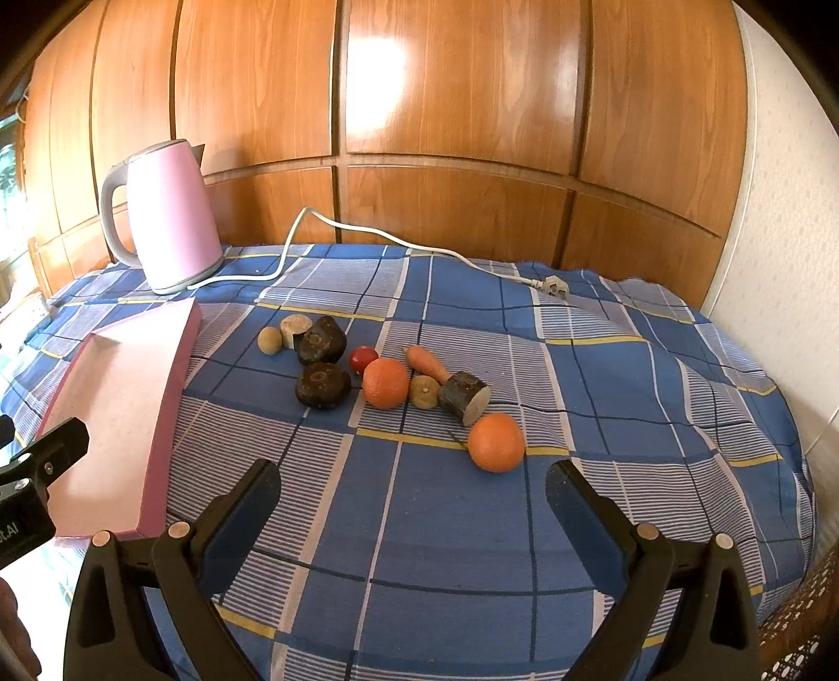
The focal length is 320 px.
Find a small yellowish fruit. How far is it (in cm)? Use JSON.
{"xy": [423, 392], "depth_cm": 24.5}
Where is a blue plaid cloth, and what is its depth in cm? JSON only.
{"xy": [472, 524], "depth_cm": 17.9}
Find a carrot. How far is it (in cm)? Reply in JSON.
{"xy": [428, 364], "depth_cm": 27.9}
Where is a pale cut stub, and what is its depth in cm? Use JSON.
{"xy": [295, 329], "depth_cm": 29.4}
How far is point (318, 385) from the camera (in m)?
0.24
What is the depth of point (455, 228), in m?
0.50
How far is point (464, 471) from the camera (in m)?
0.21
